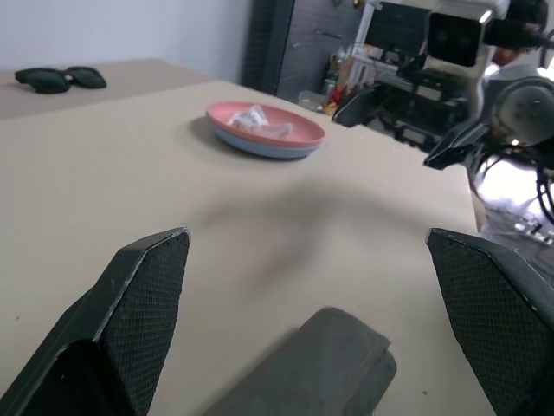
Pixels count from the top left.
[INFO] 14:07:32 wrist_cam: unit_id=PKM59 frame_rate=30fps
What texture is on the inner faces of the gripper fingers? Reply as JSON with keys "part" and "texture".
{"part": "gripper finger inner faces", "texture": "fine mesh-like grid"}
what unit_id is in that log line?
PKM59
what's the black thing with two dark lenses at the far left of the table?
It's a pair of sunglasses.
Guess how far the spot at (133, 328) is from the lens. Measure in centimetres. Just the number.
6.6
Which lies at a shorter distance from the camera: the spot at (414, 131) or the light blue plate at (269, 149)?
spot at (414, 131)
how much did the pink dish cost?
Can't tell from the photo.
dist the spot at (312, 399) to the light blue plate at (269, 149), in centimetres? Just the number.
34.5
